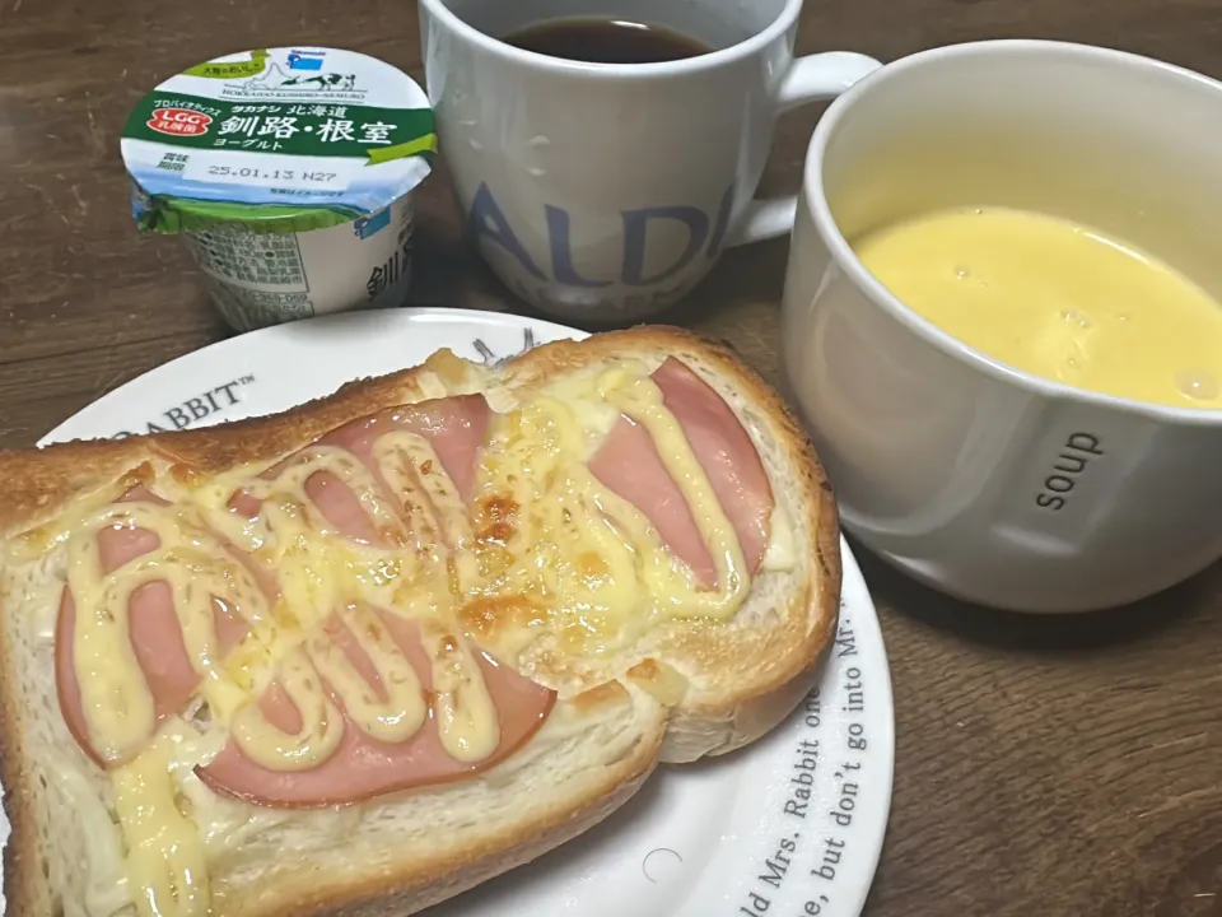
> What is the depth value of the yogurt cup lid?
The camera is 41.7 centimetres from the yogurt cup lid.
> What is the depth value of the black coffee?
The camera is 44.3 centimetres from the black coffee.
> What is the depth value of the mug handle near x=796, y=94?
The camera is 41.5 centimetres from the mug handle near x=796, y=94.
